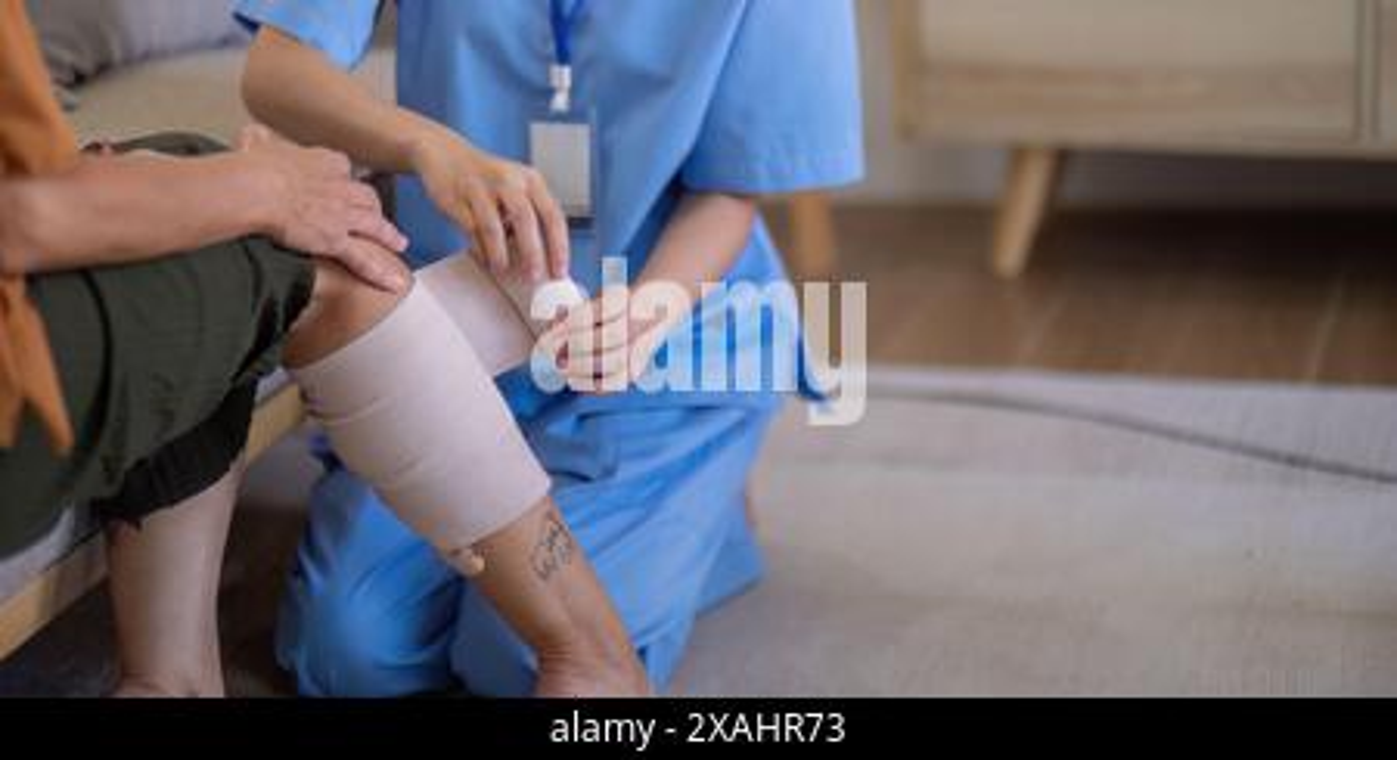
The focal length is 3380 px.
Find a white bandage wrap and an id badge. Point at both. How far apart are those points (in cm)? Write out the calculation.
White bandage wrap: at (426, 423), depth ≈ 300.1 cm
Id badge: at (569, 162), depth ≈ 327.5 cm
Gap in the image plane ≈ 27.5 cm
Depth gap = 327.5 - 300.1 = 27.4 cm
Distance = √(gap in the image plane² + depth gap²) = √(27.5² + 27.4²) = 38.8 cm
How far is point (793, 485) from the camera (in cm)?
406.2
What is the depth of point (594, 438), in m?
3.425
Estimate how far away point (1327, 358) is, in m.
4.545
